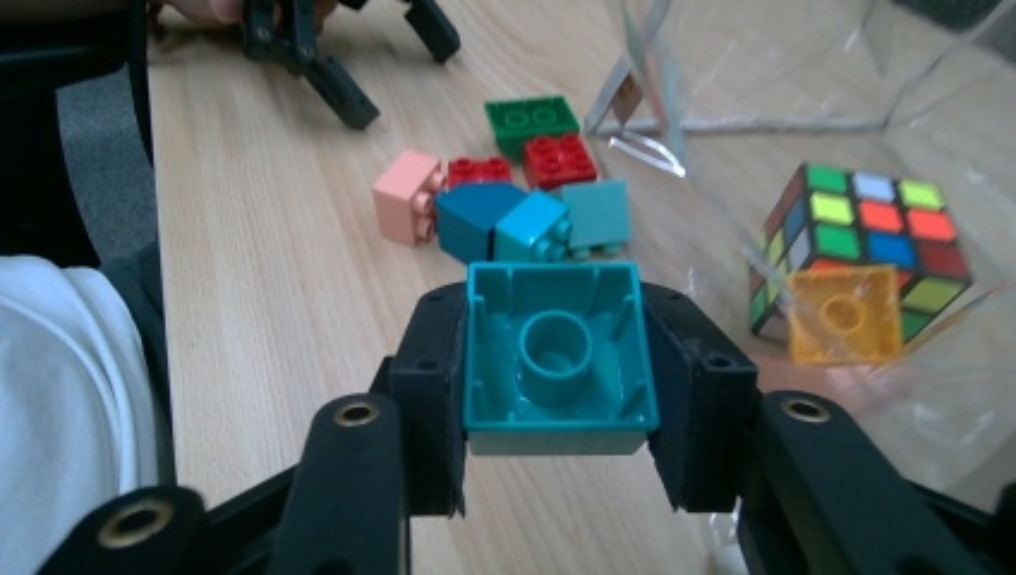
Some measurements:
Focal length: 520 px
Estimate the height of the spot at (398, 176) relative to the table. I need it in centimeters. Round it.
3 centimetres

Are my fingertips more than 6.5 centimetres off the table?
Yes

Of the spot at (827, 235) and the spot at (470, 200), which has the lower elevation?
The spot at (470, 200)

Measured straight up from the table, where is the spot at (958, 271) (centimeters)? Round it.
6 centimetres

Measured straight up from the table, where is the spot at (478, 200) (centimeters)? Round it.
3 centimetres

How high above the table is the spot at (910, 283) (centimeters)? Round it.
5 centimetres

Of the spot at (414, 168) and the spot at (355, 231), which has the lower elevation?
The spot at (355, 231)

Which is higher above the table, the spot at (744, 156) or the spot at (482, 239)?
The spot at (482, 239)

